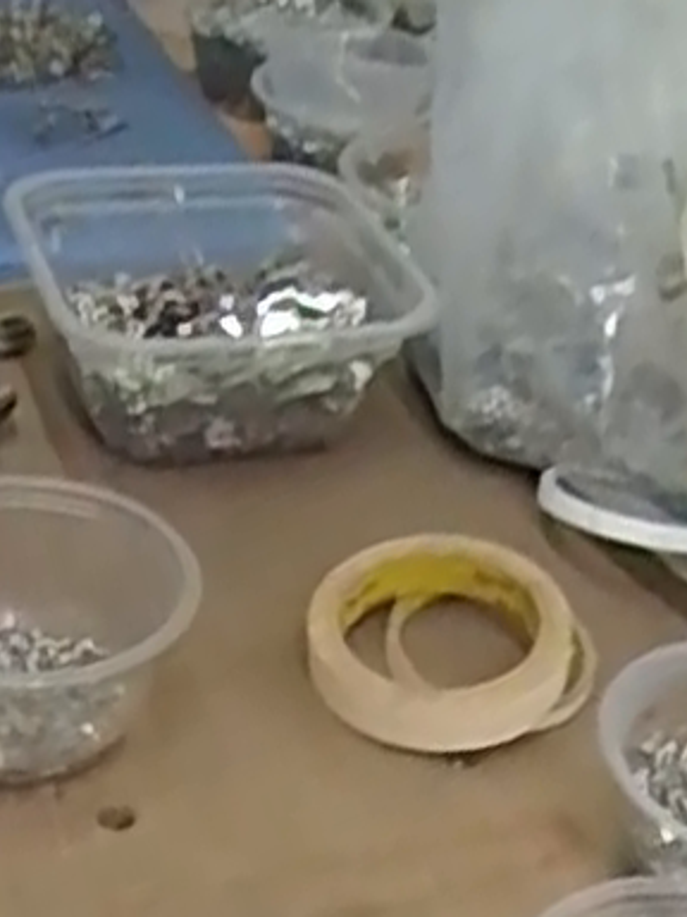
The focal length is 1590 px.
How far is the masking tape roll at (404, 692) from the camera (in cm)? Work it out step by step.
Opposite edges: (306, 645), (593, 645)
Physical size ≈ 10.9 cm
Apparent size = 593 - 306 = 287 px
Distance = focal length · physical size / apparent size = 1590 · 10.9 / 287 = 60.4 cm
